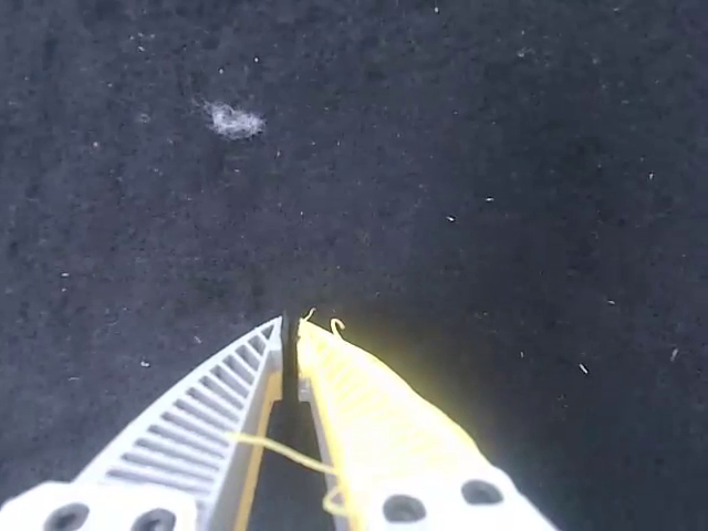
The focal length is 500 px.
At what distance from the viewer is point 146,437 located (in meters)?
0.088

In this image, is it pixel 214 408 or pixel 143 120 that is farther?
pixel 143 120

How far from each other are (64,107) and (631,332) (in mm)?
171

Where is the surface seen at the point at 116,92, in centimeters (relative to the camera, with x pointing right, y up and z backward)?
(-6.3, 4.7, -14.2)

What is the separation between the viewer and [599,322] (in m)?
0.136

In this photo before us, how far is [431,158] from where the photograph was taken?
5.39 inches

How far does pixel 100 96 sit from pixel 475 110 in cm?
10.5

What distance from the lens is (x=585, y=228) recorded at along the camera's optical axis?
5.48 inches

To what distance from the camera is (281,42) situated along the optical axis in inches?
5.72

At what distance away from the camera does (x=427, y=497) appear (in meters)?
0.074

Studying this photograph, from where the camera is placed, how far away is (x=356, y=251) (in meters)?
0.134

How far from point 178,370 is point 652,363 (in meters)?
0.131

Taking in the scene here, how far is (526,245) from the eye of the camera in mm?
136

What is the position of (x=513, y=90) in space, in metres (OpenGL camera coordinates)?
(0.050, 0.050, -0.148)

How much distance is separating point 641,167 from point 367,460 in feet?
0.402

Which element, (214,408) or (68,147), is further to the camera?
(68,147)

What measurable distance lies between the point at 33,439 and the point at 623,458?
0.159 meters

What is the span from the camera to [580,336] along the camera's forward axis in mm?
135

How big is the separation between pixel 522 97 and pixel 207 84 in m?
0.091

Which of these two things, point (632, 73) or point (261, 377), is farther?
point (632, 73)

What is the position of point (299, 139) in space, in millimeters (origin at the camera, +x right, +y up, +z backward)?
(-12, 33, -137)
